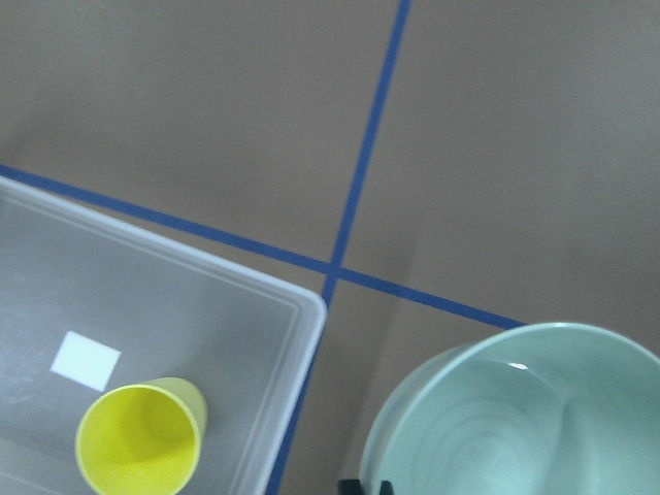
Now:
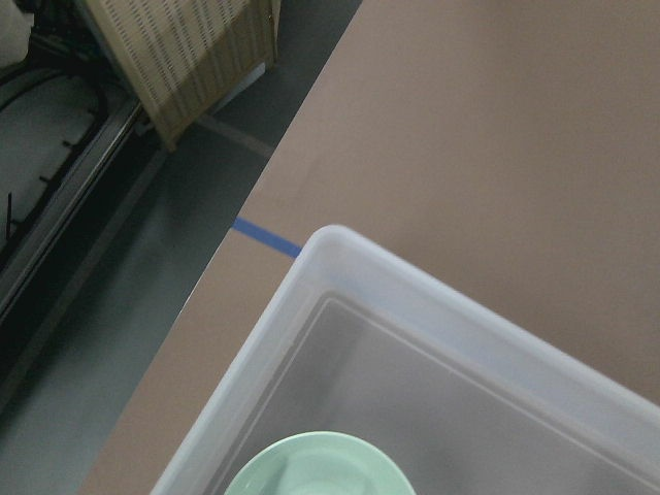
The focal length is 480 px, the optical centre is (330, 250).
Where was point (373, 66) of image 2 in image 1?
out of view
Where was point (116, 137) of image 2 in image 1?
out of view
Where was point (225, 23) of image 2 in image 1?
out of view
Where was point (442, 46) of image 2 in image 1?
out of view
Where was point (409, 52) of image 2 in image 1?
out of view
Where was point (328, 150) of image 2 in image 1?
out of view
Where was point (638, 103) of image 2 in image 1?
out of view
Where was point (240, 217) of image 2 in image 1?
out of view
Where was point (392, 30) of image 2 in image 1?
out of view
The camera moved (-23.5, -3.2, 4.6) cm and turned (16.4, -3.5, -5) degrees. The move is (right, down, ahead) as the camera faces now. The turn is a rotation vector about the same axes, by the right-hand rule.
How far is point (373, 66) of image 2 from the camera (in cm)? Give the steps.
Same point in image 1: out of view, so can't triangulate
Estimated depth ≈ 45.2 cm
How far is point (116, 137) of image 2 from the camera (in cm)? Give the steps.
Same point in image 1: out of view, so can't triangulate
Estimated depth ≈ 111.0 cm
